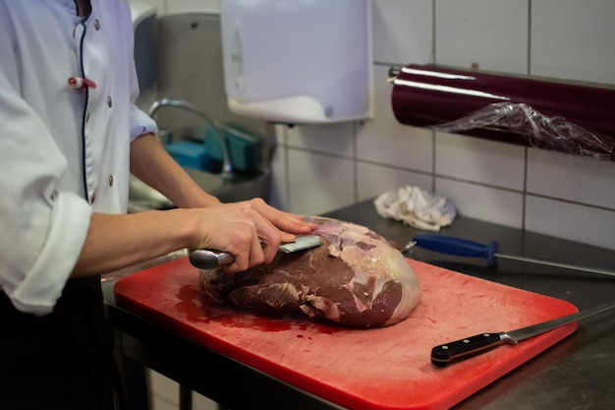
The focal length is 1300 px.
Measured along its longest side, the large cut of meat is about thirty-four centimetres.
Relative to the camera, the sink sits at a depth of two hundred ninety centimetres.
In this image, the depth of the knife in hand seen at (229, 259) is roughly one hundred ninety-six centimetres.
